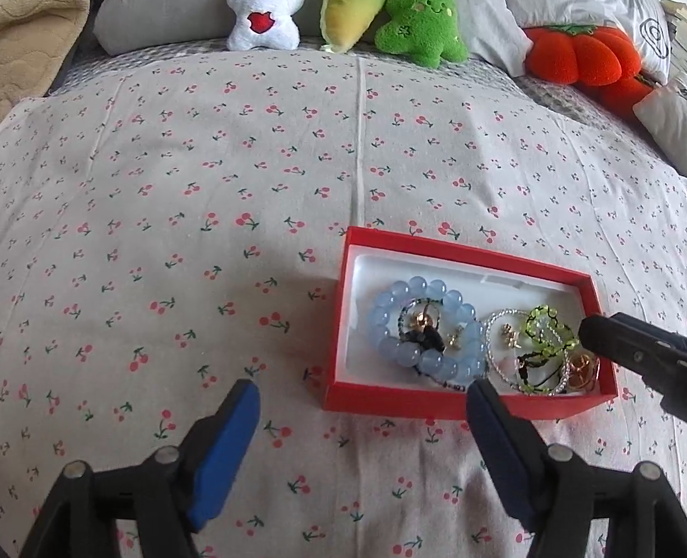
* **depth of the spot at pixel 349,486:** 16.0 cm.
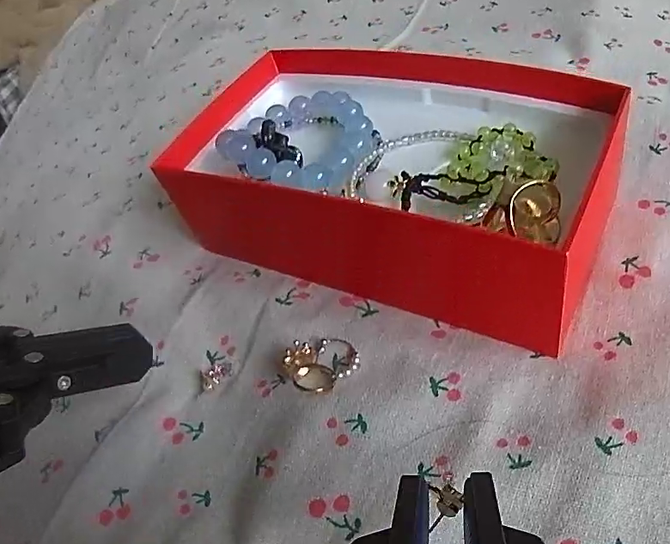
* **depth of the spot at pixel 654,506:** 11.9 cm.
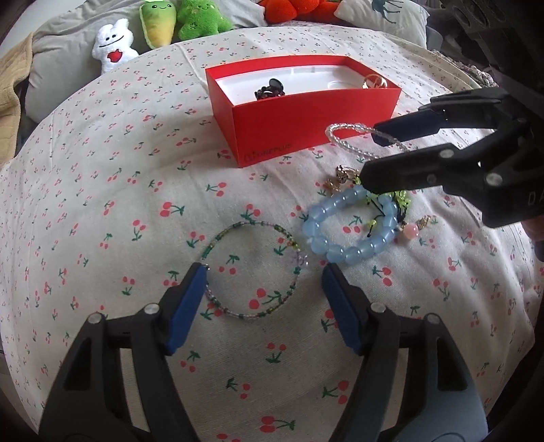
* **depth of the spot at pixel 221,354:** 9.1 cm.
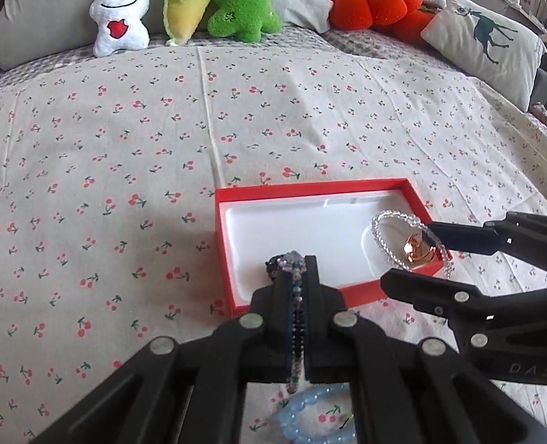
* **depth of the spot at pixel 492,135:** 42.9 cm.
